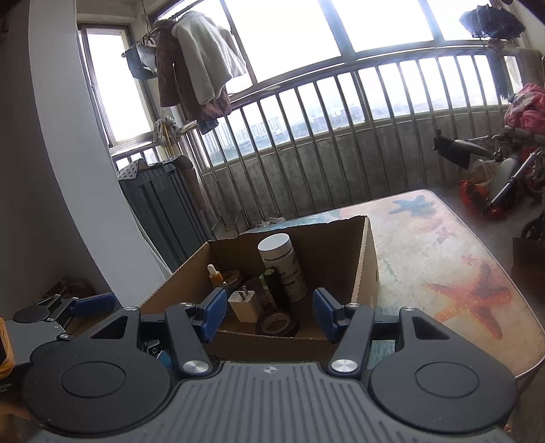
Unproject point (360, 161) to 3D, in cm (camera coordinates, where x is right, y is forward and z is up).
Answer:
(62.2, 165.3, 49.1)

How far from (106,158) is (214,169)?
115.6 cm

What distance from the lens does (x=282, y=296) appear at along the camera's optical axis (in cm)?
39.8

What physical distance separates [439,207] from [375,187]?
48.53 inches

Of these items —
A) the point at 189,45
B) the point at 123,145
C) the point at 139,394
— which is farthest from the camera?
the point at 123,145

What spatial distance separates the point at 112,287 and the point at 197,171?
4.828 ft

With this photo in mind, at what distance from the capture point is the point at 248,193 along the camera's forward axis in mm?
2097

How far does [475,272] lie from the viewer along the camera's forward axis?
32.4cm

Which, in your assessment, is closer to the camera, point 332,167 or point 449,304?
point 449,304

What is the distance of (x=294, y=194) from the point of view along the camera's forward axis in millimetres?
1971

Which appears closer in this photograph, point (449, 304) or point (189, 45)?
point (449, 304)

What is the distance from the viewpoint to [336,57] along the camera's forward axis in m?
1.359

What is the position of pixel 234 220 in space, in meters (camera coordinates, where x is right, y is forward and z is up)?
(-0.324, 2.225, 0.100)

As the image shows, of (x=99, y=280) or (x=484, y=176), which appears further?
(x=484, y=176)

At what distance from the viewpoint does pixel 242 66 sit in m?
1.464

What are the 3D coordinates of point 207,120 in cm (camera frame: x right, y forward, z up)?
(-35.8, 130.8, 62.2)

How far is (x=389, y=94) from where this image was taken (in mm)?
1386

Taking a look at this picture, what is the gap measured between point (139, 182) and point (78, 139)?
15.77 inches

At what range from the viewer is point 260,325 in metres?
0.367

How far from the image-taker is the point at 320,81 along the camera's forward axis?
4.831 feet

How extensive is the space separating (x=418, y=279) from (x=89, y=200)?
1.087 meters

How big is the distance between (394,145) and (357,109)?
350 millimetres

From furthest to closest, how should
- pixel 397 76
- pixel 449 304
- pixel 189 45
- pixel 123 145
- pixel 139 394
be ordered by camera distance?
pixel 123 145
pixel 397 76
pixel 189 45
pixel 449 304
pixel 139 394
